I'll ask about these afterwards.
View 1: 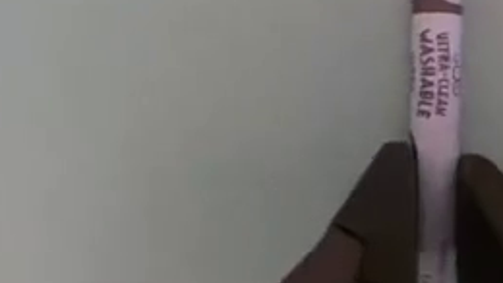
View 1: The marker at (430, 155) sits 96 millimeters from the camera.
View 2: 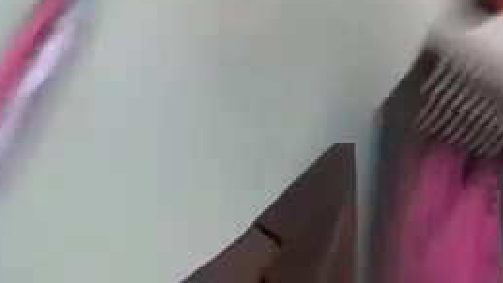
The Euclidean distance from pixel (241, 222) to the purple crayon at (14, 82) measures 99 millimeters.
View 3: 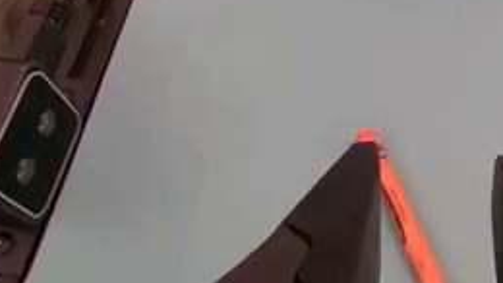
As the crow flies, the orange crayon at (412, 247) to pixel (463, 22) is 110 millimeters.
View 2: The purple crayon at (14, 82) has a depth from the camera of 242 millimeters.
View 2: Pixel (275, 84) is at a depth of 293 millimeters.
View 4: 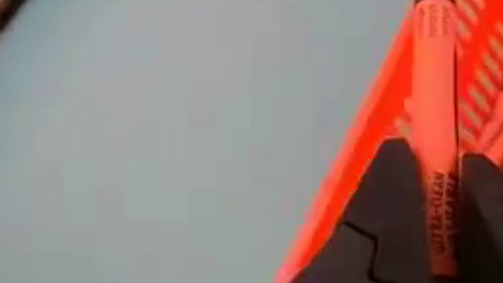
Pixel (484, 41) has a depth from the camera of 215 millimeters.
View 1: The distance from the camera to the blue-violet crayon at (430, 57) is 92 millimeters.
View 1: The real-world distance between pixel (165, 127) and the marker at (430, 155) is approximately 43 millimeters.
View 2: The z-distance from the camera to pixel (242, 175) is 273 millimeters.
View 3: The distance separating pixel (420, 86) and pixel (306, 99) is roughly 50 millimeters.
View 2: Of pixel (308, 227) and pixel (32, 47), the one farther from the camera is pixel (32, 47).
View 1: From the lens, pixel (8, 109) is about 113 millimeters away.
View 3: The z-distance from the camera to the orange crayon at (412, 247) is 234 millimeters.
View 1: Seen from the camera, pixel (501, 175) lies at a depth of 89 millimeters.
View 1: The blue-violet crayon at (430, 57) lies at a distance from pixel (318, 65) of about 18 millimeters.
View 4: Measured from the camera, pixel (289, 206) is 264 millimeters away.
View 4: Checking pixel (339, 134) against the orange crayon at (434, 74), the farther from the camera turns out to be pixel (339, 134).
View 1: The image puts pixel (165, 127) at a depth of 106 millimeters.
